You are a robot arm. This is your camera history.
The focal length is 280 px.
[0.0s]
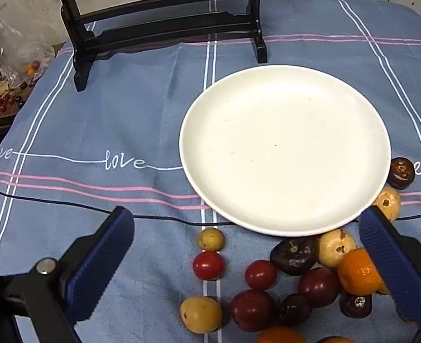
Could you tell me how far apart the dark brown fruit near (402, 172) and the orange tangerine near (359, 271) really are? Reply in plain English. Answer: Measured point to point, the dark brown fruit near (402, 172) and the orange tangerine near (359, 271) are 0.156 m apart.
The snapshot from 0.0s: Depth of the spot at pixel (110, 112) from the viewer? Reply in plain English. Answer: Relative to the camera, the spot at pixel (110, 112) sits at a depth of 0.410 m.
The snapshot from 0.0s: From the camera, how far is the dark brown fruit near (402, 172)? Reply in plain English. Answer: Relative to the camera, the dark brown fruit near (402, 172) sits at a depth of 0.280 m.
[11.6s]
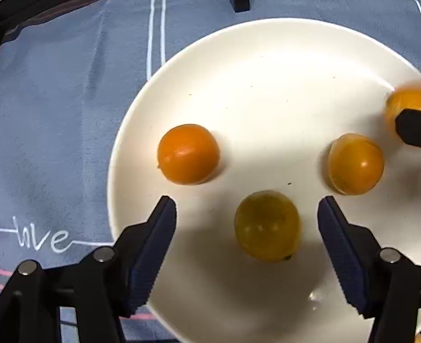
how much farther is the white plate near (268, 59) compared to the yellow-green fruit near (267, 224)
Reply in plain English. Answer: The depth of the white plate near (268, 59) exceeds that of the yellow-green fruit near (267, 224) by 0.061 m.
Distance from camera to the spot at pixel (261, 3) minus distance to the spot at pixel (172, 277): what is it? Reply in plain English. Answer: The distance from the camera to the spot at pixel (261, 3) exceeds that to the spot at pixel (172, 277) by 0.086 m.
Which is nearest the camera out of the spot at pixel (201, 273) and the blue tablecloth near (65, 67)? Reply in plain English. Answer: Between the spot at pixel (201, 273) and the blue tablecloth near (65, 67), the lens is nearest to the spot at pixel (201, 273).
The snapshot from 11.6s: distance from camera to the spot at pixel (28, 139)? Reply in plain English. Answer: The image puts the spot at pixel (28, 139) at a depth of 0.219 m.
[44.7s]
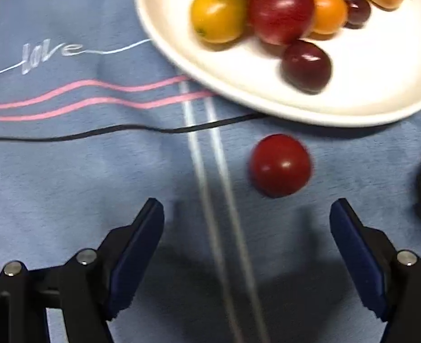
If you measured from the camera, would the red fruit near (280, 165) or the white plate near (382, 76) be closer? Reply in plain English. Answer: Checking the red fruit near (280, 165) against the white plate near (382, 76), the one with less depth is the red fruit.
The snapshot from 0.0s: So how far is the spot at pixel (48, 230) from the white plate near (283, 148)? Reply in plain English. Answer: The distance of the spot at pixel (48, 230) from the white plate near (283, 148) is about 0.320 m.
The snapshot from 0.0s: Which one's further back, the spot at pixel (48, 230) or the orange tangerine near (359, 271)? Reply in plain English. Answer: From the camera's viewpoint, the farther of the spot at pixel (48, 230) and the orange tangerine near (359, 271) is the spot at pixel (48, 230).
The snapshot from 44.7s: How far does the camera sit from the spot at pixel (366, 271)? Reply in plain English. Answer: The spot at pixel (366, 271) is at a depth of 0.075 m.
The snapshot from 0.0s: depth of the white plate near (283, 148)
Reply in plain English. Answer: In camera coordinates, the white plate near (283, 148) has a depth of 0.336 m.
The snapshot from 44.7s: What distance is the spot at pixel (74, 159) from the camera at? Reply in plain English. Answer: The distance from the camera to the spot at pixel (74, 159) is 0.159 m.
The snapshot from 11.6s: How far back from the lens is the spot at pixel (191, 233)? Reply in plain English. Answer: Seen from the camera, the spot at pixel (191, 233) lies at a depth of 0.179 m.
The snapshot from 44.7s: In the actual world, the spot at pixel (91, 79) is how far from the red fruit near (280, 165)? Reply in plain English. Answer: The segment joining the spot at pixel (91, 79) and the red fruit near (280, 165) has a length of 0.132 m.
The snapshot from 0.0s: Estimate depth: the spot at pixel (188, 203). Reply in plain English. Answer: From the lens, the spot at pixel (188, 203) is about 0.319 m away.
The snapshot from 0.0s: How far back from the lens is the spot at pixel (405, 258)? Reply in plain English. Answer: From where the picture was taken, the spot at pixel (405, 258) is about 0.070 m away.
